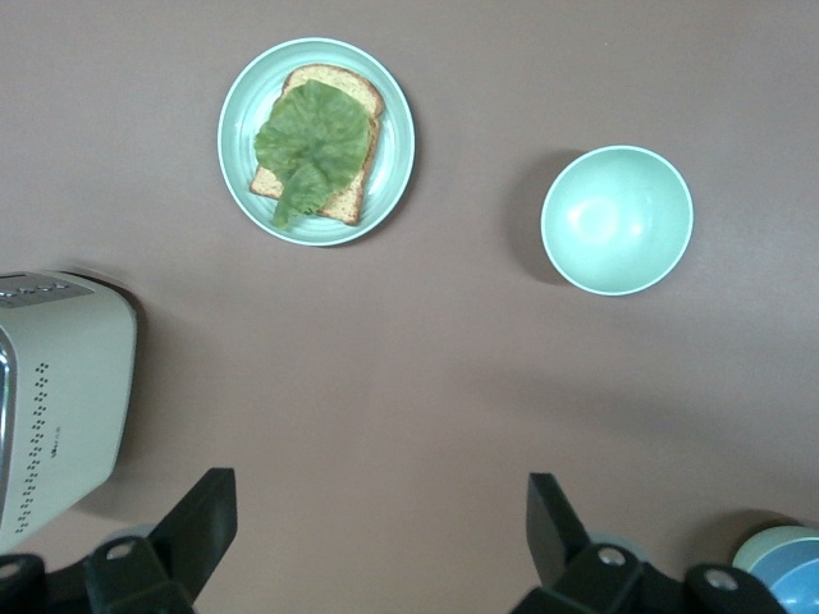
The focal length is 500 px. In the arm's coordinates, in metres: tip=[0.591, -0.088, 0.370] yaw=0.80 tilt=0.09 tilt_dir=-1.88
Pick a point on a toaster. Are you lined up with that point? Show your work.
Toaster: pixel (67, 325)
Where the gripper would land: (432, 325)
Offset right in the picture ≈ -0.329 m
Offset up in the picture ≈ 0.020 m
Picture right, in the arm's axes = (cos(yaw), sin(yaw)) = (cos(0.80), sin(0.80)) = (0.697, 0.717)
Picture up, in the arm's axes = (-sin(yaw), cos(yaw)) = (-0.717, 0.697)
Move = offset right × picture right + offset up × picture up = -0.329 × (0.697, 0.717) + 0.020 × (-0.717, 0.697) = (-0.244, -0.222) m
New position = tip + move = (0.591, -0.088) + (-0.244, -0.222) = (0.347, -0.310) m
Length of the move = √((-0.244)² + (-0.222)²) = 0.330 m
Lined up (within 0.02 m)? 0.330 ≥ 0.02, so no
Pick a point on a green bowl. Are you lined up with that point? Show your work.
Green bowl: pixel (618, 210)
Where the gripper would land: (432, 325)
Offset right in the picture ≈ 0.188 m
Offset up in the picture ≈ 0.116 m
Picture right, in the arm's axes = (cos(yaw), sin(yaw)) = (cos(0.80), sin(0.80)) = (0.697, 0.717)
Picture up, in the arm's axes = (-sin(yaw), cos(yaw)) = (-0.717, 0.697)
Move = offset right × picture right + offset up × picture up = 0.188 × (0.697, 0.717) + 0.116 × (-0.717, 0.697) = (0.048, 0.216) m
New position = tip + move = (0.591, -0.088) + (0.048, 0.216) = (0.639, 0.128) m
Length of the move = √(0.048² + 0.216²) = 0.221 m
Lined up (within 0.02 m)? 0.221 ≥ 0.02, so no
